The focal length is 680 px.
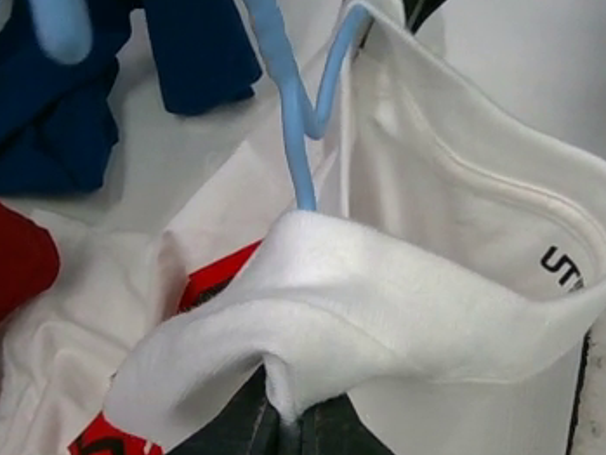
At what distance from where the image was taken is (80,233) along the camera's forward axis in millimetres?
472

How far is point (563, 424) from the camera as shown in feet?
1.38

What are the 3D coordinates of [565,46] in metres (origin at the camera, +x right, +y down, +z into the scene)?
(0.217, -0.149, 0.572)

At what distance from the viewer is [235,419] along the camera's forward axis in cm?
10.7

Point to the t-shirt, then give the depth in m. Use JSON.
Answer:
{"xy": [464, 278], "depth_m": 0.133}

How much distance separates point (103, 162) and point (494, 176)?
1.147 feet

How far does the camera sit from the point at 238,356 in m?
0.12

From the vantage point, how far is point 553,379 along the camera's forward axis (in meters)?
0.44

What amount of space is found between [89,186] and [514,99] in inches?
12.95

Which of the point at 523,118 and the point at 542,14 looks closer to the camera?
the point at 523,118

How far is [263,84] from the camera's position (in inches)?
21.62

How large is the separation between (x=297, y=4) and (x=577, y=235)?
447mm

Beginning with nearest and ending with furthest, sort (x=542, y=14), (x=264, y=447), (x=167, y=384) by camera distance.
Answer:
(x=264, y=447) → (x=167, y=384) → (x=542, y=14)

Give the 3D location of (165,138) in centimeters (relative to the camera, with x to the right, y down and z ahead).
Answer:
(-10.3, -6.6, 52.3)

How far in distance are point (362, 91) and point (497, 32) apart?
428 millimetres

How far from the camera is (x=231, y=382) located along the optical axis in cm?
13.2

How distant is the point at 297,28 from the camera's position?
57.8cm

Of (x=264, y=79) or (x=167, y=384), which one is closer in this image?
(x=167, y=384)
